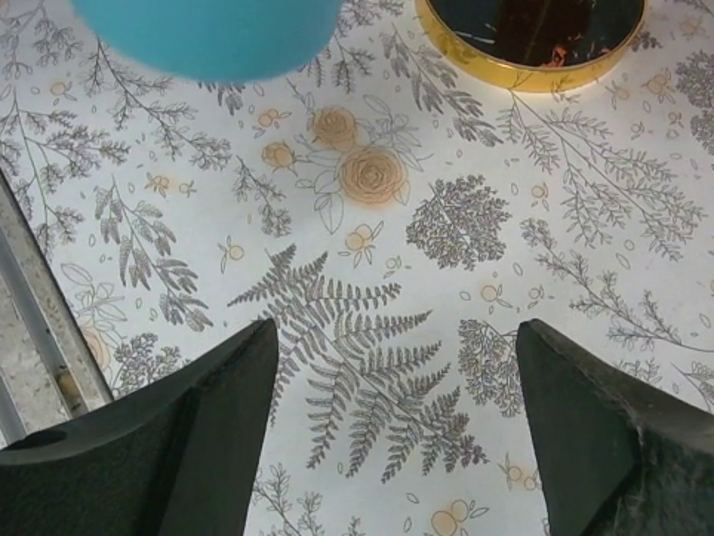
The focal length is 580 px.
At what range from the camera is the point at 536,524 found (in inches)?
11.10

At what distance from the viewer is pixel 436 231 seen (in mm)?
334

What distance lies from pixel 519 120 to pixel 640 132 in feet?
0.259

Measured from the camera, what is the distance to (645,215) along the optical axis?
1.102 ft

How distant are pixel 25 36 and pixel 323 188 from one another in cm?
22.1

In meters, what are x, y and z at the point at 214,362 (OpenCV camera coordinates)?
(-0.028, 0.018, 0.115)

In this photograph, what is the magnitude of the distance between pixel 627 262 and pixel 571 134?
0.089 metres

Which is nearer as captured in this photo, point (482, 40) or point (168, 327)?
point (168, 327)

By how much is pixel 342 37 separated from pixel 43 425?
28.5cm

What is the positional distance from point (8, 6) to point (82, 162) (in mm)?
133

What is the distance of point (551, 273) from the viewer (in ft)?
1.066

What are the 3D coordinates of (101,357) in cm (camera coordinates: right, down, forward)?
(-13.3, 4.7, 31.3)

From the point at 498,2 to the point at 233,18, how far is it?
0.889 ft

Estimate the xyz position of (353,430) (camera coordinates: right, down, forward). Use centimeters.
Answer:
(-0.2, 8.3, 29.9)

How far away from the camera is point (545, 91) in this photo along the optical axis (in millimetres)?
363

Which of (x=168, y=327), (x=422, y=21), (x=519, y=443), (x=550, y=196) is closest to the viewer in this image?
(x=519, y=443)

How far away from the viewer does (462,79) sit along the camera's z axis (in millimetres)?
369

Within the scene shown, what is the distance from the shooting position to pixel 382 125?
35.8 cm

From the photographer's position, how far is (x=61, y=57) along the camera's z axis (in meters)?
0.376

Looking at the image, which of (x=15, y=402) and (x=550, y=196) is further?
(x=550, y=196)

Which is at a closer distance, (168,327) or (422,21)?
(168,327)

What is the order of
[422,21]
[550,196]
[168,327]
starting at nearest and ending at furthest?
[168,327]
[550,196]
[422,21]

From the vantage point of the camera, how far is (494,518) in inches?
11.16
